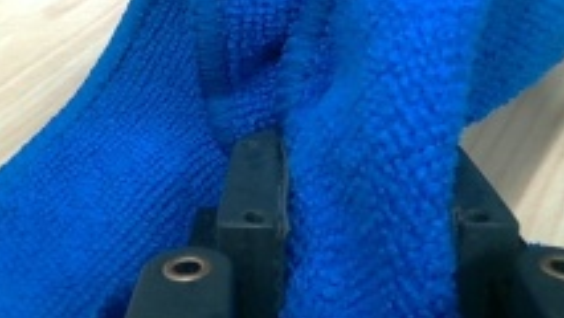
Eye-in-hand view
**Question:** Tell me how far into the scene the blue cloth at (385, 226) sits, measured from the camera.
(A) 3.0 cm (B) 4.8 cm (C) 7.8 cm (D) 12.7 cm
**Answer:** (C)

**Question:** Depth comparison between the spot at (398, 303) and the spot at (41, 96): which is farther?
(A) the spot at (41, 96) (B) the spot at (398, 303)
**Answer:** (A)

**Question:** In this image, is the spot at (184, 62) over 30 cm away from the camera?
(A) Yes (B) No
**Answer:** (B)

**Question:** Please tell me the depth of the spot at (80, 215) as seen from the camera.
(A) 20.3 cm (B) 34.1 cm (C) 12.0 cm
**Answer:** (C)

**Question:** Tell me the distance from the camera to the spot at (207, 25).
(A) 6.9 cm (B) 11.1 cm (C) 4.2 cm (D) 2.6 cm
**Answer:** (B)

**Question:** From the viewpoint of this shot, is the spot at (207, 147) under 26 cm away?
(A) Yes (B) No
**Answer:** (A)

**Question:** how far away is the blue cloth at (385, 226) from the spot at (207, 25)
(A) 8.5 cm (B) 3.7 cm (C) 2.4 cm (D) 5.6 cm
**Answer:** (D)

